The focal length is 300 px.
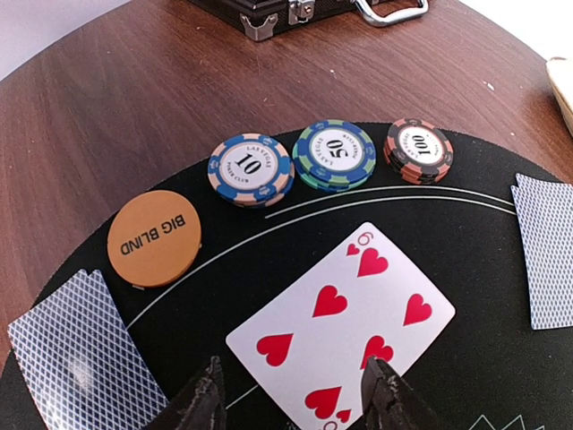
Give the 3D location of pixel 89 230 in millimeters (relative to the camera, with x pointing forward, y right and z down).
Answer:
(138, -107, 10)

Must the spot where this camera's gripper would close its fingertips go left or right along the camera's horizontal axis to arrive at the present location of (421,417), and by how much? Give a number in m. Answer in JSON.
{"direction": "right", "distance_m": 0.029}

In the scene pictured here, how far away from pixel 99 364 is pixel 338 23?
0.30m

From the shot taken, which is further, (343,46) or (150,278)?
(343,46)

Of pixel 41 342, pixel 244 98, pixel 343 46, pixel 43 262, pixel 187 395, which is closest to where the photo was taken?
pixel 187 395

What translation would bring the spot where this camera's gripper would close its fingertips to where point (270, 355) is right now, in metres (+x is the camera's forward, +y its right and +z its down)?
(0.021, -0.010, 0.003)

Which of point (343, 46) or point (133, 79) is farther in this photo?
point (343, 46)

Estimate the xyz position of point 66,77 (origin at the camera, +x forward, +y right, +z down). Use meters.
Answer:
(0.201, -0.200, -0.120)

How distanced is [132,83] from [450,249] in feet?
0.77

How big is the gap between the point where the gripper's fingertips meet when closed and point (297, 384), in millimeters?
21

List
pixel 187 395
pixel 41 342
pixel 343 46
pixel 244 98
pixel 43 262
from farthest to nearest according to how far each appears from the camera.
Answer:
pixel 343 46 > pixel 244 98 > pixel 43 262 > pixel 41 342 > pixel 187 395

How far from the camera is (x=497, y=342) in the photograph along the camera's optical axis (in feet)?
0.38

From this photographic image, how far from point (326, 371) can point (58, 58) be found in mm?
351

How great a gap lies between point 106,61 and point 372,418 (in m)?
0.30

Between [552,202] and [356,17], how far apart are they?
22.8 centimetres

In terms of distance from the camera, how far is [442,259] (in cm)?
13.4

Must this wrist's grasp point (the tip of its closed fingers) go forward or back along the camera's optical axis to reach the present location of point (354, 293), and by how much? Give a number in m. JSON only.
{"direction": "forward", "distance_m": 0.034}

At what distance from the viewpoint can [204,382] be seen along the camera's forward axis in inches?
2.93

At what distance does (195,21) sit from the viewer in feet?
0.76

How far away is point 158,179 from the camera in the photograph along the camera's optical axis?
153 millimetres

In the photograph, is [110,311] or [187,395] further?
[110,311]

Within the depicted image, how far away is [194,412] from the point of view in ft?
0.20

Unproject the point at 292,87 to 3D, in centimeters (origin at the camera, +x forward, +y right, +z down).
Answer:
(18.8, 0.1, -8.2)

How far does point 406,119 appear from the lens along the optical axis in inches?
6.35

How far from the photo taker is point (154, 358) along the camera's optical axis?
4.33 inches

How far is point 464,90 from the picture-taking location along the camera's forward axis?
0.653ft

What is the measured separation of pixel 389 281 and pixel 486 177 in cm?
9.5
